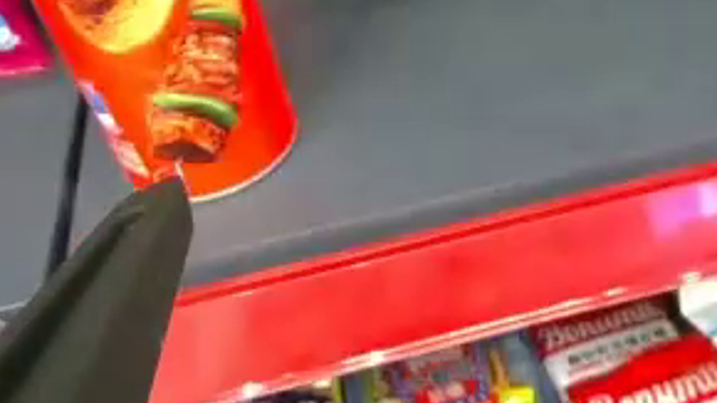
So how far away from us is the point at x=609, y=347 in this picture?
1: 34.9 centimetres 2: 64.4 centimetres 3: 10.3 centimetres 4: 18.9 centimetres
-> 2
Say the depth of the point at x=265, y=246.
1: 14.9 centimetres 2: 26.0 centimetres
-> 2
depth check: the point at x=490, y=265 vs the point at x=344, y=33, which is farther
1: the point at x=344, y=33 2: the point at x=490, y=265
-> 1
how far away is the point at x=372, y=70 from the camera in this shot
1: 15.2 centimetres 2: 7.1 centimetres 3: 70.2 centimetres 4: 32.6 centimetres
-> 4
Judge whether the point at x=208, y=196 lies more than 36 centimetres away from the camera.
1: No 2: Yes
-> 1
